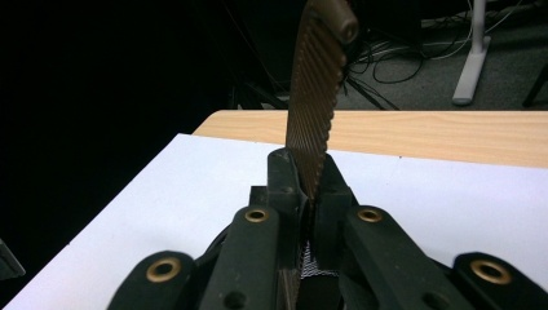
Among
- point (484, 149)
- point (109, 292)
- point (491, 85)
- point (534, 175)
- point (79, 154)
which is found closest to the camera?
point (534, 175)

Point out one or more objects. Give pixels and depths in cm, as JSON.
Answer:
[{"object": "comb", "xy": [316, 84], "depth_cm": 7.1}]

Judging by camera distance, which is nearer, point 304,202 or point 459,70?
point 304,202

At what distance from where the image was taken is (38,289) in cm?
35.9

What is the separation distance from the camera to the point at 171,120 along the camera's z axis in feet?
4.11

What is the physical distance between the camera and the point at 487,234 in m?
0.20

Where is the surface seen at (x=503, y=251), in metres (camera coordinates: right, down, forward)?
(0.156, 0.066, 0.189)

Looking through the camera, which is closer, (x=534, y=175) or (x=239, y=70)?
(x=534, y=175)

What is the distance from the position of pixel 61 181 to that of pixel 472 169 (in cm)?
111.6

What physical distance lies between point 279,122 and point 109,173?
0.87 m

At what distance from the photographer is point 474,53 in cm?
132.0

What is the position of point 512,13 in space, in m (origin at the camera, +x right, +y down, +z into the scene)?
(1.241, -0.733, 1.452)

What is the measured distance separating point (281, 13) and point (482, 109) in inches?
39.26

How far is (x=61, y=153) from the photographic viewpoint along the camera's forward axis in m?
0.92

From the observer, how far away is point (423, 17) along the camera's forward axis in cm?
162.8

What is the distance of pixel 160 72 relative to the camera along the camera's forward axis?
1.19 m

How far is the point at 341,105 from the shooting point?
5.015 ft

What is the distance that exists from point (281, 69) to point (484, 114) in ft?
4.60
